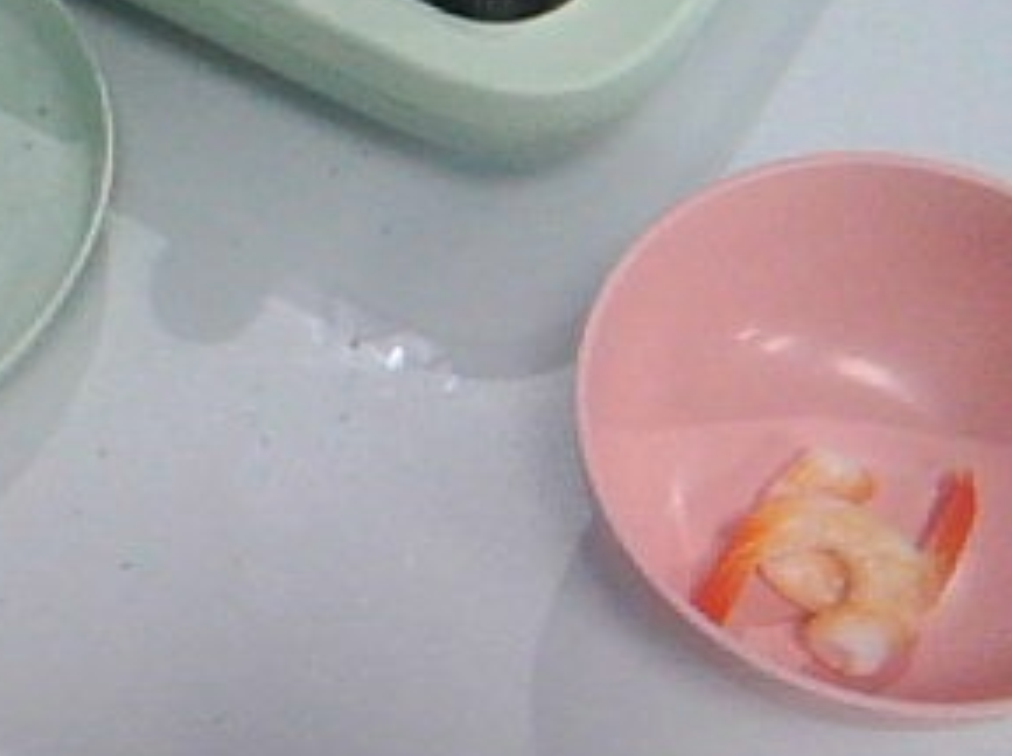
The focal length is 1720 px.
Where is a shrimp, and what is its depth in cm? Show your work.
Location: (866, 586)
Edge pixels: (754, 509), (943, 590)
Size in pixels = sqrt((943 - 754)^2 + (590 - 509)^2) = 206 px
Real size: about 4.6 cm
Depth = focal length * real size / size in pixels = 1720 * 4.6 / 206 = 38.4 cm
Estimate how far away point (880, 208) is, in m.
0.399
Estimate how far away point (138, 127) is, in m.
0.470
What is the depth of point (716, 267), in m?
0.398
